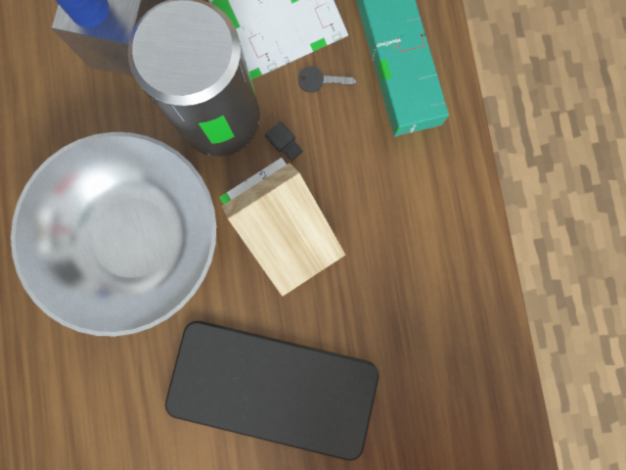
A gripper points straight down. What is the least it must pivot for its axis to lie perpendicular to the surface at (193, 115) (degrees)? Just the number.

90

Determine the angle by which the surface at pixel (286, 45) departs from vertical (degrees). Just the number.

75

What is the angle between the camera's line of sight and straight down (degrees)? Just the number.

6

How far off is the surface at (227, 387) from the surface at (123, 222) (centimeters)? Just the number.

15

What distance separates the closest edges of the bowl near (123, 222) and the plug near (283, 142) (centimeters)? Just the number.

7

